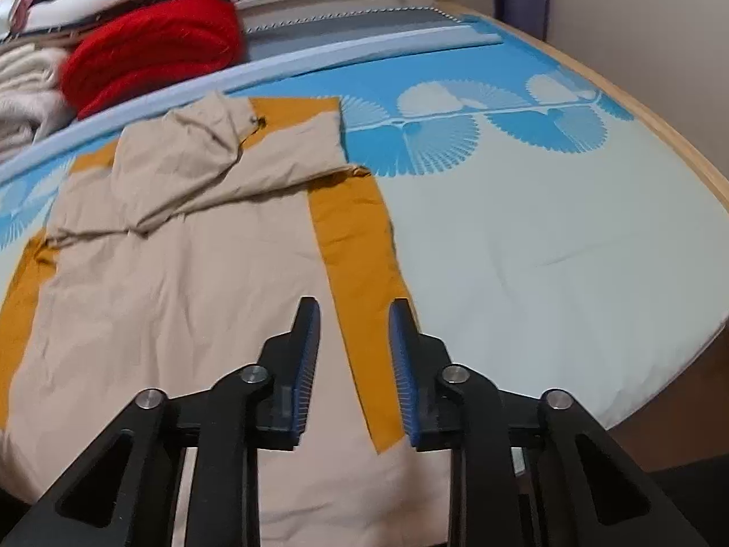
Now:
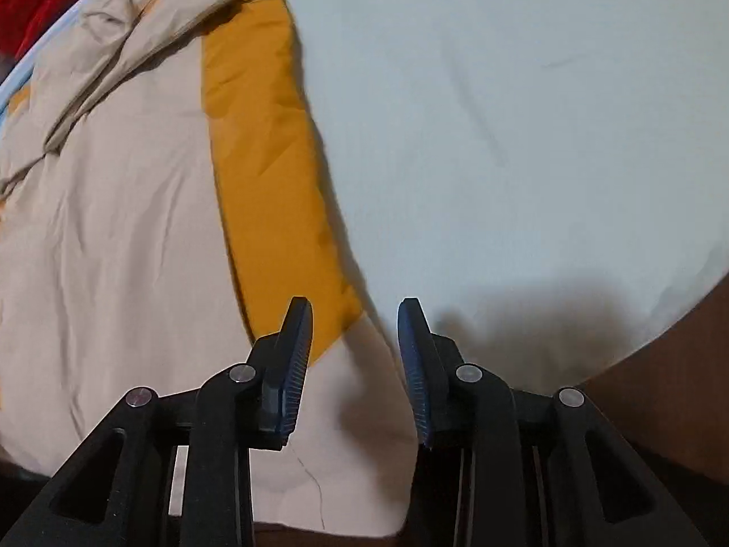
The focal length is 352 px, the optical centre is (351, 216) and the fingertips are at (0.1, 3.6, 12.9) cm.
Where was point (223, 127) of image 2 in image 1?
[340, 274]
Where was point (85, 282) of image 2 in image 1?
[190, 358]
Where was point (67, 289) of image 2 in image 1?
[163, 357]
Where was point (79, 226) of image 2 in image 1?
[186, 309]
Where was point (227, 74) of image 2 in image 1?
[339, 234]
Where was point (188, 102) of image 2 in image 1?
[303, 245]
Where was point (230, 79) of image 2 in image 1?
[342, 239]
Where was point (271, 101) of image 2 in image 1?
[385, 265]
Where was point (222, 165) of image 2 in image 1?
[342, 301]
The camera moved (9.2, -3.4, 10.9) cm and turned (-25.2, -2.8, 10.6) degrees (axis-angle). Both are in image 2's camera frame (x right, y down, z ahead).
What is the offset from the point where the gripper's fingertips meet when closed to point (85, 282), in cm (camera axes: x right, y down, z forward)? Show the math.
Match in image 1: (190, 358)
Lens distortion: too large to triangulate
Depth ~ 21.5 cm
Right of the camera ~ -21.1 cm
Down from the camera ~ 5.2 cm
Offset = (right, down, depth) - fingertips = (-21.1, 5.2, 21.5) - (0.1, 3.6, 12.9) = (-21.2, 1.6, 8.6) cm
Between the fingers? no
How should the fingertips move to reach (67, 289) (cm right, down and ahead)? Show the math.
Match in image 1: (163, 357)
Lens distortion: too large to triangulate
Depth ~ 21.8 cm
Right of the camera ~ -23.9 cm
Down from the camera ~ 6.1 cm
Offset = (right, down, depth) - fingertips = (-23.9, 6.1, 21.8) - (0.1, 3.6, 12.9) = (-24.0, 2.5, 8.9) cm
Between the fingers? no
